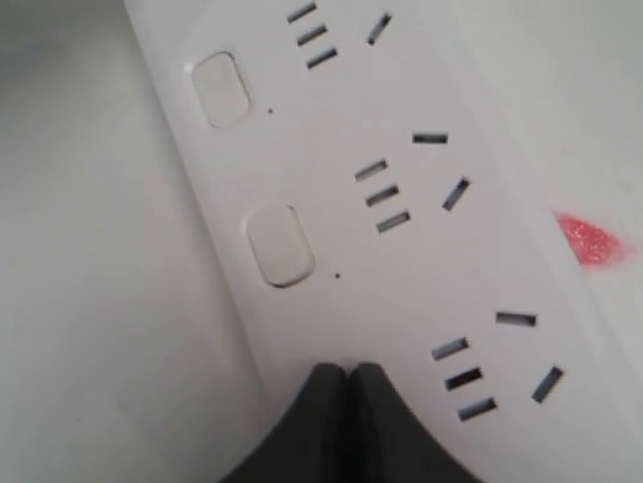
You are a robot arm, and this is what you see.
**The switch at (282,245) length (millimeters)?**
It's 18 mm long.

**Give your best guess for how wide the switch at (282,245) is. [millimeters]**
It's about 12 mm across.

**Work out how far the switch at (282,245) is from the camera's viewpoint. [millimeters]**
That's 133 mm.

